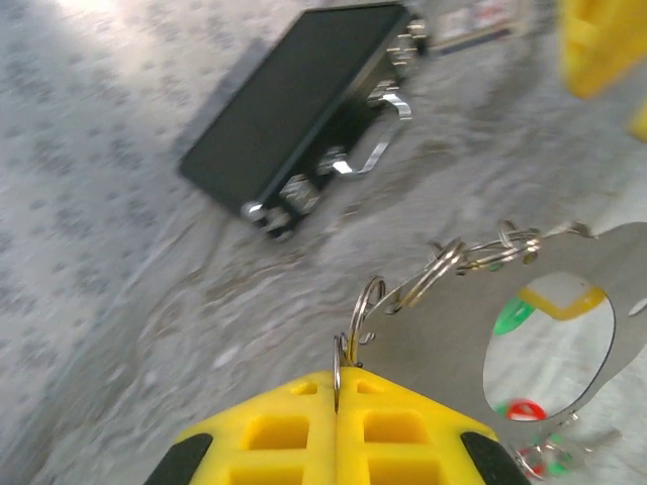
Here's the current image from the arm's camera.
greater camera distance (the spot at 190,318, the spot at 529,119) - The spot at 190,318.
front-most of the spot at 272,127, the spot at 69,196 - The spot at 272,127.
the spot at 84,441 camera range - 45 cm.
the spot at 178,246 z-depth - 54 cm.
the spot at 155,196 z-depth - 59 cm.
